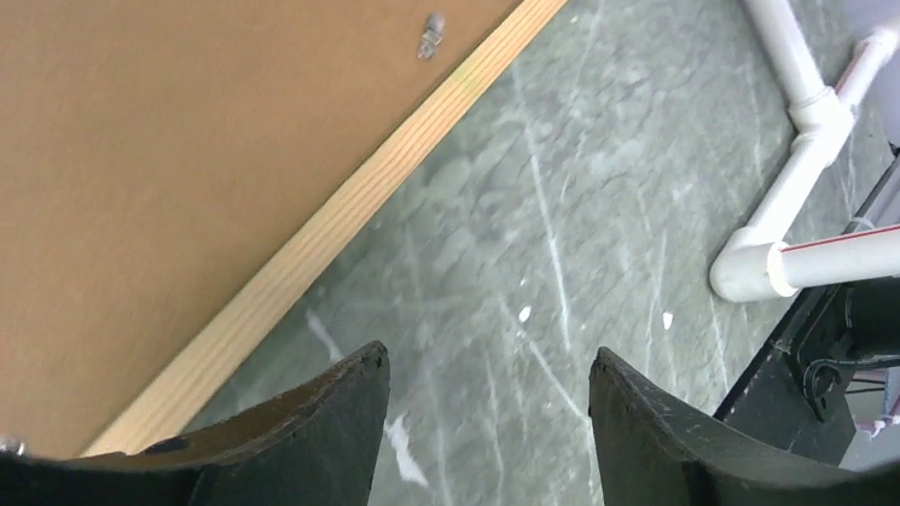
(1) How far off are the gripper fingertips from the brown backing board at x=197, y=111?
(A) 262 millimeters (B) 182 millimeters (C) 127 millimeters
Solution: C
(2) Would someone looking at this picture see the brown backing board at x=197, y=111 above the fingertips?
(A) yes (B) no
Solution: A
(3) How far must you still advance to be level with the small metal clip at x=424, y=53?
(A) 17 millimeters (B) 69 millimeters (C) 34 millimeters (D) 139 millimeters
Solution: D
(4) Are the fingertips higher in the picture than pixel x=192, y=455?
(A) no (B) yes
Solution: B
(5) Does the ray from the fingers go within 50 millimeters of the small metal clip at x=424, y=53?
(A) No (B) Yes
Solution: B
